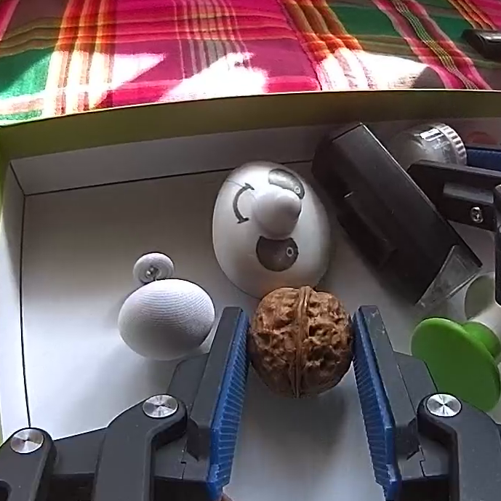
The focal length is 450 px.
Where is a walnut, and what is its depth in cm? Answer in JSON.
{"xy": [300, 330], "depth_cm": 10.9}
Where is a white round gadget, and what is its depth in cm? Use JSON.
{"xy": [268, 228], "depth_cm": 12.6}
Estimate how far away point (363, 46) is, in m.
0.232
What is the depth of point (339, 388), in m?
0.124
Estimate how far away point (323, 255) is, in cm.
13.6
